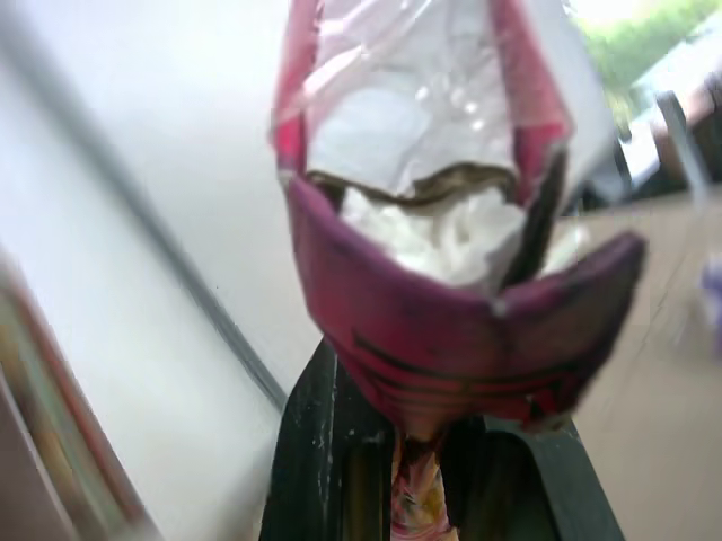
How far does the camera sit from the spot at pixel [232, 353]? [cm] 77.6 centimetres
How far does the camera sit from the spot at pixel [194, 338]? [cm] 74.7 centimetres
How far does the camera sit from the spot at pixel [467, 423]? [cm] 6.7 centimetres
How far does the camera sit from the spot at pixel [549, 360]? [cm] 6.0 centimetres
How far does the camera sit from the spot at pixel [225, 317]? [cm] 76.4 centimetres
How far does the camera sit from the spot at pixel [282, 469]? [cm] 6.1 centimetres
